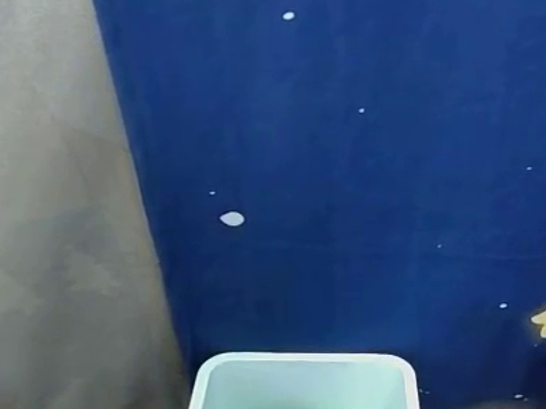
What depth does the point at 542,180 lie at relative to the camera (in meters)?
0.504

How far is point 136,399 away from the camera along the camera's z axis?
723 mm

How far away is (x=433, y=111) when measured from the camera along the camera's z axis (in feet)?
1.583

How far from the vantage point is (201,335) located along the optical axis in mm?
654

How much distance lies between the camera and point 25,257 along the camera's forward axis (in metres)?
0.604

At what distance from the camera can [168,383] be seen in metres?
0.709

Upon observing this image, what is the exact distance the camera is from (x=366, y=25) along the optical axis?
0.446 meters

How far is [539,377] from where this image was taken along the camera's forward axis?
2.220ft

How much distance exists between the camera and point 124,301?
0.632 meters
